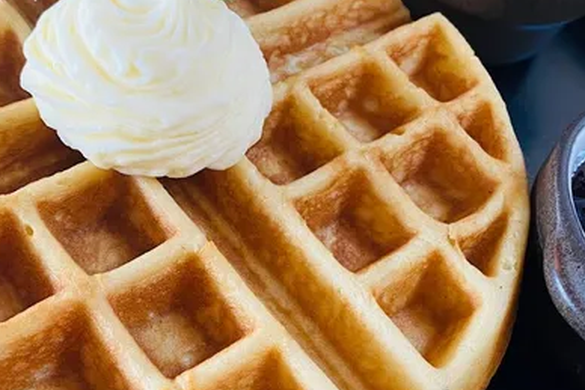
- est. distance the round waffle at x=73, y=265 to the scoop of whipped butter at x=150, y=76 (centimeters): 4.2
